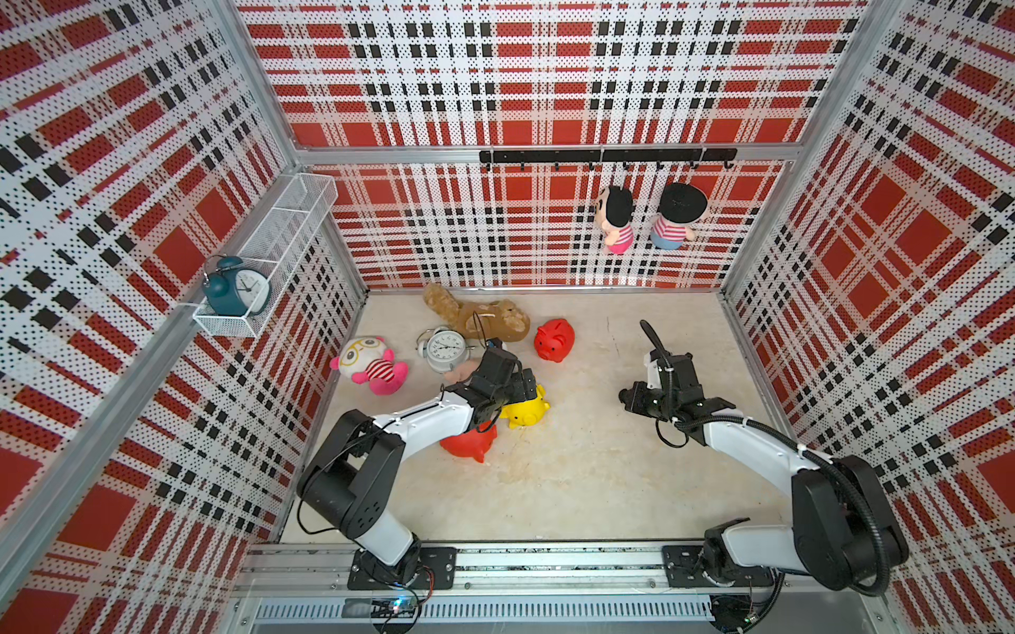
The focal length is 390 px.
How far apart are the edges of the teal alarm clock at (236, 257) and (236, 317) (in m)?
0.11
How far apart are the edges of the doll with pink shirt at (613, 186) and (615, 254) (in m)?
0.17
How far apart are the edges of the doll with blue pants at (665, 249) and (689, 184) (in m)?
0.17
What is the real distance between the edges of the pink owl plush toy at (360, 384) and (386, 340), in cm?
13.8
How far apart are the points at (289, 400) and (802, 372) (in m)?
1.24
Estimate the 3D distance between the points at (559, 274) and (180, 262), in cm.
93.1
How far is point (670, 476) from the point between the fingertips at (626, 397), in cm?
19.6
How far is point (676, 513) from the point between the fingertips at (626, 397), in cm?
26.2
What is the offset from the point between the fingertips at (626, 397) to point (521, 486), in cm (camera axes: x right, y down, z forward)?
-24.5, 18.9, -5.2
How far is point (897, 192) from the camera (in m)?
0.70
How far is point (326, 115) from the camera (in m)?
0.86
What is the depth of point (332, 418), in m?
0.96
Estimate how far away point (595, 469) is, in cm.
87.7
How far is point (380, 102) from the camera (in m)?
0.84
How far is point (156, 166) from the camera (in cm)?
59.3
